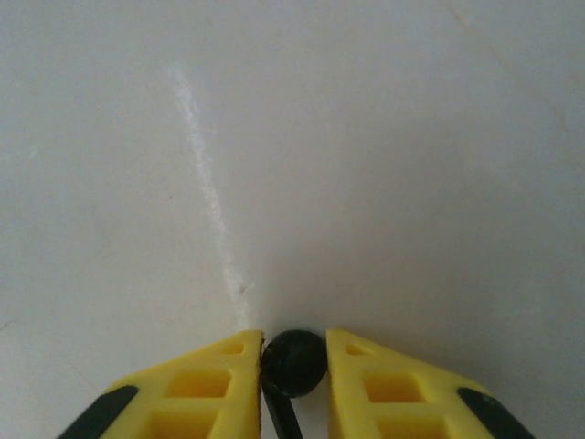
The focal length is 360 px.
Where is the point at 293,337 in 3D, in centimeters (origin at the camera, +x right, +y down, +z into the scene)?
(0.1, 2.9, 8.8)

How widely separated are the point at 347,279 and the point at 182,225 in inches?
1.85

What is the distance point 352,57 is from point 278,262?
5.2cm

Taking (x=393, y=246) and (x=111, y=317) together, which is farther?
(x=111, y=317)

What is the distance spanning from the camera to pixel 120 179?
0.10m

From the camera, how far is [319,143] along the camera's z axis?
0.281 ft

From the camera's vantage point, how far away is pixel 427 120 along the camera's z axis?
0.08 metres

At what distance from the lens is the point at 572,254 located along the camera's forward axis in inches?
2.94

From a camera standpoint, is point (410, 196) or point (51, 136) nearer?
point (410, 196)

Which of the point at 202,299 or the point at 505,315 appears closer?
the point at 505,315

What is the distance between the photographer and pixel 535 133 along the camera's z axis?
0.07 meters

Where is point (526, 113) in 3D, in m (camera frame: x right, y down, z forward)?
(0.049, -0.022, 0.073)

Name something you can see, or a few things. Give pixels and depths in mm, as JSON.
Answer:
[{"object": "bench", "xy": [384, 137], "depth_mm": 81}, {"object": "black earbud", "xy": [294, 364], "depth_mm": 84}]

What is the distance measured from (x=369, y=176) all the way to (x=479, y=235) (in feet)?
0.09

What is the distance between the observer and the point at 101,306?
0.364ft

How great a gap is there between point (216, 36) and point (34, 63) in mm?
59

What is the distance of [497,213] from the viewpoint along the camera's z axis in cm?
7.7

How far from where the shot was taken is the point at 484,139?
0.08 metres
